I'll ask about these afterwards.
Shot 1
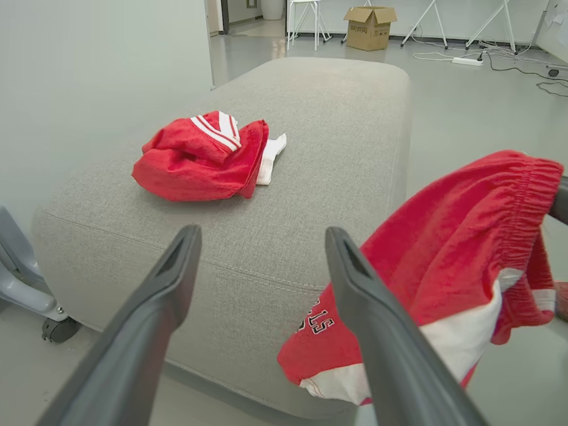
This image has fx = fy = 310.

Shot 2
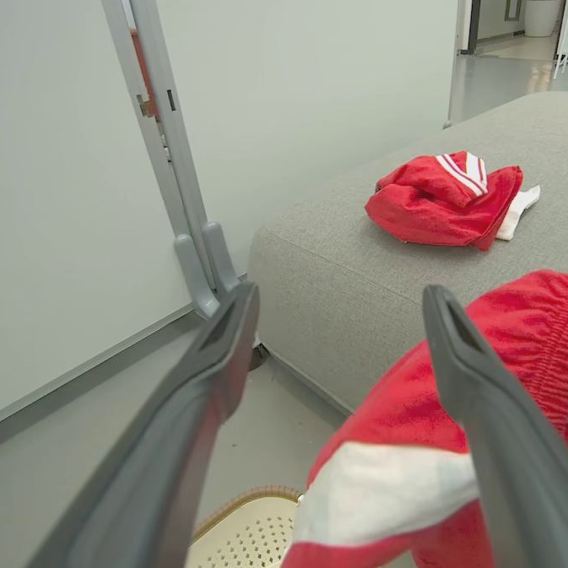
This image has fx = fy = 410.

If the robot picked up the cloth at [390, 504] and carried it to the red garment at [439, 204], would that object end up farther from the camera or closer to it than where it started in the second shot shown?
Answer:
farther
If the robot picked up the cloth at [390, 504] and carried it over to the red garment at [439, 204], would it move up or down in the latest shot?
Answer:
up
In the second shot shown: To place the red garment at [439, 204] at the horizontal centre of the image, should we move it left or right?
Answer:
left
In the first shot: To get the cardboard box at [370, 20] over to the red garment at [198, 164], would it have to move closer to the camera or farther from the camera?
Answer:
closer
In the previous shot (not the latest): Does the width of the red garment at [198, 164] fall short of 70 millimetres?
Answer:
no
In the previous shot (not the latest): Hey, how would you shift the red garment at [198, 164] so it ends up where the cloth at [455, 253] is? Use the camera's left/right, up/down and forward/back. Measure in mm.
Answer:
176 millimetres to the right; 83 millimetres down; 204 millimetres back
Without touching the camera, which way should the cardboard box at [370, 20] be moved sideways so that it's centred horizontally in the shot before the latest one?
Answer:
left
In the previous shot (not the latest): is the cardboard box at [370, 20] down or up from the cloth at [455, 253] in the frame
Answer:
up
